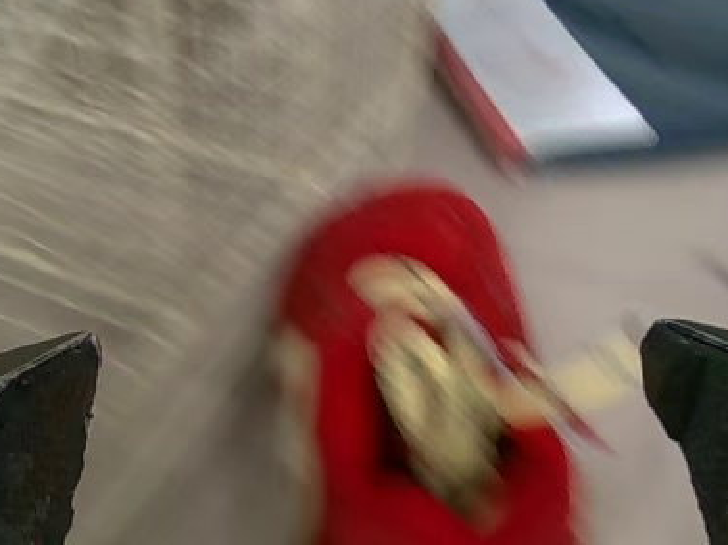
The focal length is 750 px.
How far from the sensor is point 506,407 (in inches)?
6.04

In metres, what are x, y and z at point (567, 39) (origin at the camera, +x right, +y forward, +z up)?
(0.098, 0.371, 0.114)

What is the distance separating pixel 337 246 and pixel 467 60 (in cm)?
18.8

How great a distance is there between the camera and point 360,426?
0.150 meters

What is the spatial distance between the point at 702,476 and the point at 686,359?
14mm

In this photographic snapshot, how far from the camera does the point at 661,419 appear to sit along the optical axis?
10.1 cm

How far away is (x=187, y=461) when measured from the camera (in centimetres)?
19.1

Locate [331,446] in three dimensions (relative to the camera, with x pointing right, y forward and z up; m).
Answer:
(-0.007, 0.147, -0.034)

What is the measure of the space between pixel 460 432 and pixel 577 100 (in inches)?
8.81

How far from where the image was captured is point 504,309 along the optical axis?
20.7cm

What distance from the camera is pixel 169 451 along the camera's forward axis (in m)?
0.192

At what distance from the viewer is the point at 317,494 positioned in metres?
0.146

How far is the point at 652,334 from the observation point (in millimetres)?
100

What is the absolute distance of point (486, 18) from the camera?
1.244 feet

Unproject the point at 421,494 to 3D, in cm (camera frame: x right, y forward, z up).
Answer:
(1.1, 14.5, -4.2)

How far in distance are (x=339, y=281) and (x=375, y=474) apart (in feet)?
0.159

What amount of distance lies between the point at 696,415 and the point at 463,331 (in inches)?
2.88

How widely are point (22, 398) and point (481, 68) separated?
298 millimetres
